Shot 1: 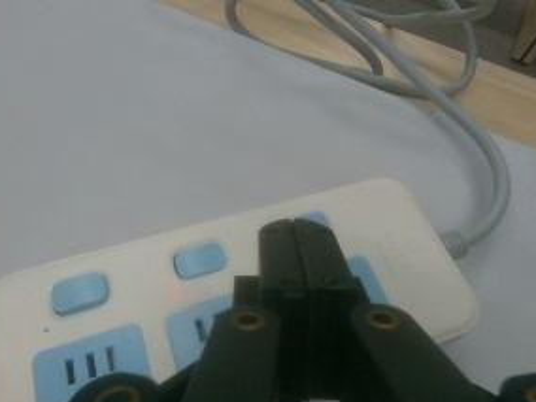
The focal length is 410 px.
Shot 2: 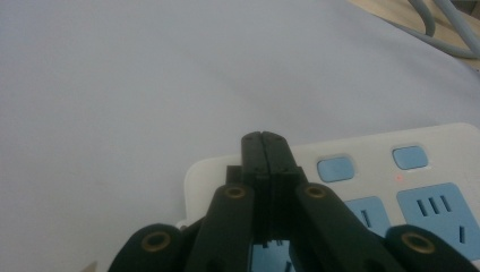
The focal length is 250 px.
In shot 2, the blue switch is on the right.
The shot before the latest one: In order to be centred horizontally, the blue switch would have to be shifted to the right.
